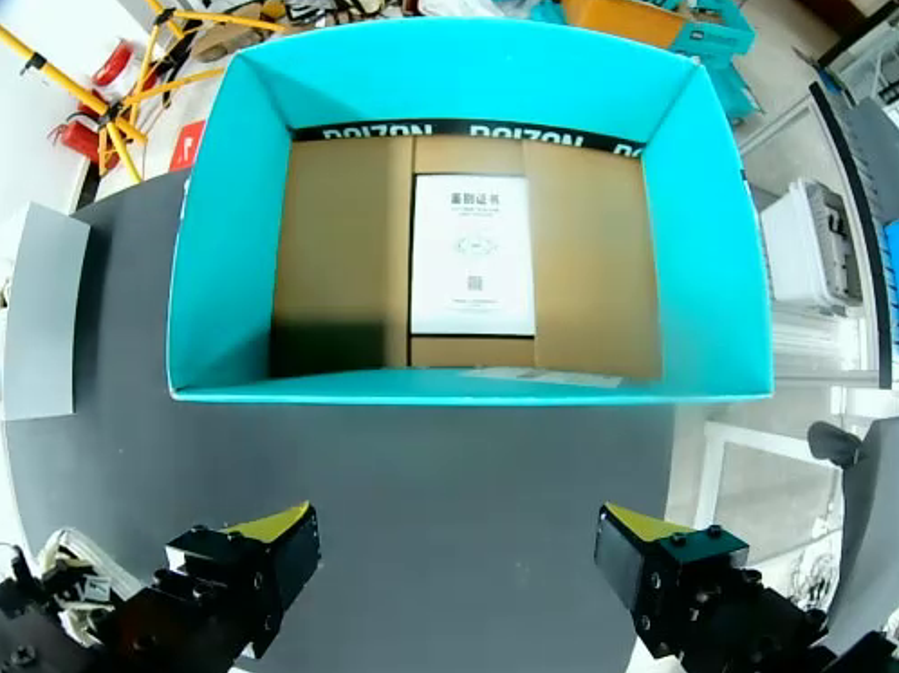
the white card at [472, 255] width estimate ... 11.3 centimetres
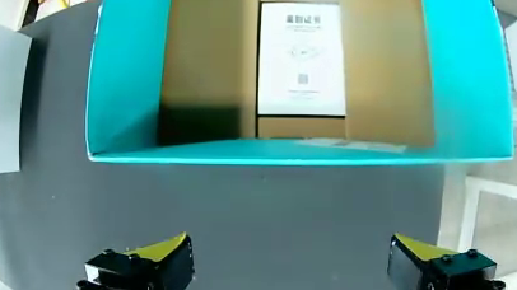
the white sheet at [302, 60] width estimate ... 11.3 centimetres
